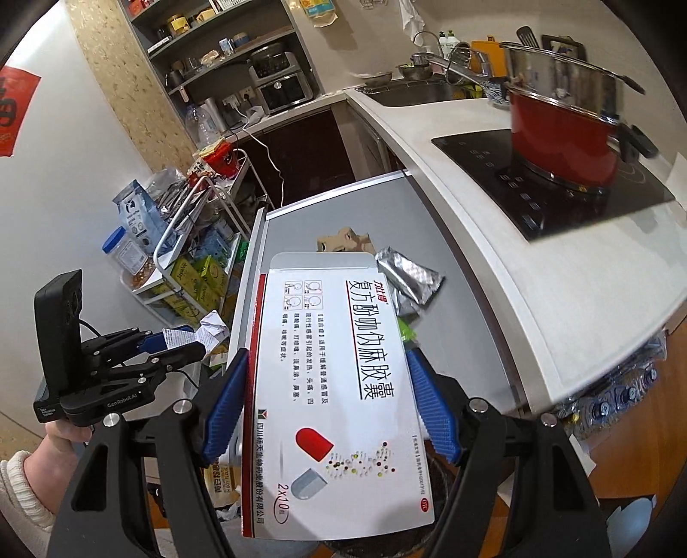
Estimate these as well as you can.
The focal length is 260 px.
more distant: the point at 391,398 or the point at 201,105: the point at 201,105
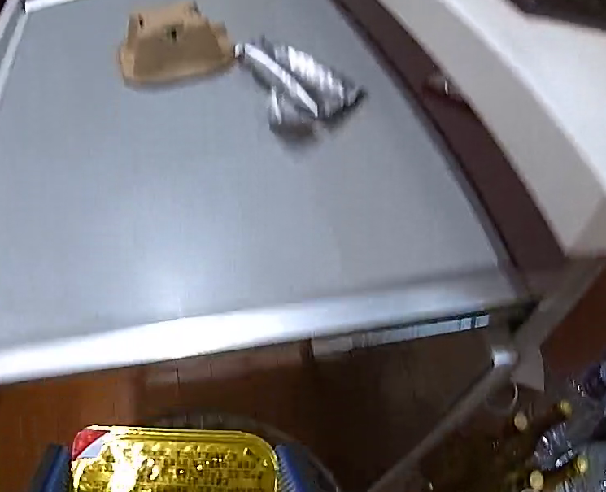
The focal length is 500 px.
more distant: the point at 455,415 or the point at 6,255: the point at 455,415
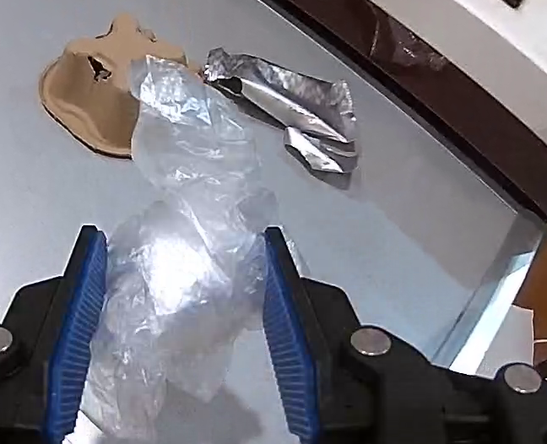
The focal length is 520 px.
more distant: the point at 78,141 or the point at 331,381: the point at 78,141
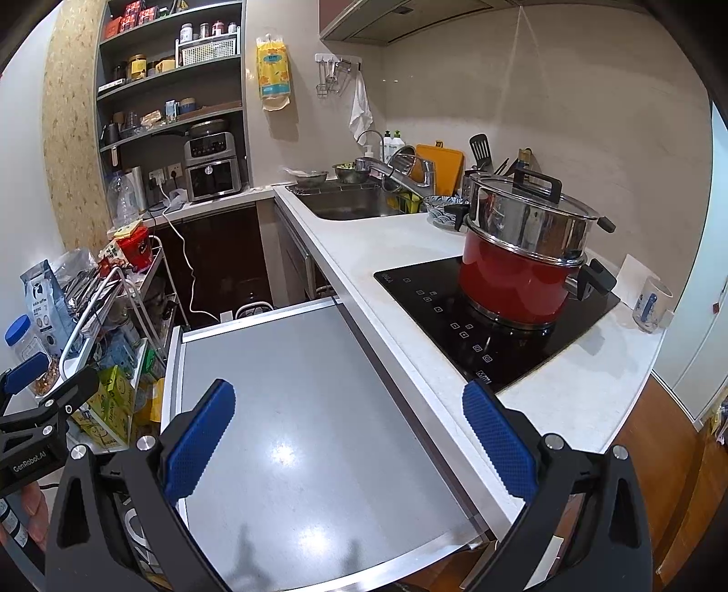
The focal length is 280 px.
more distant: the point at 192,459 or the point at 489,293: the point at 489,293
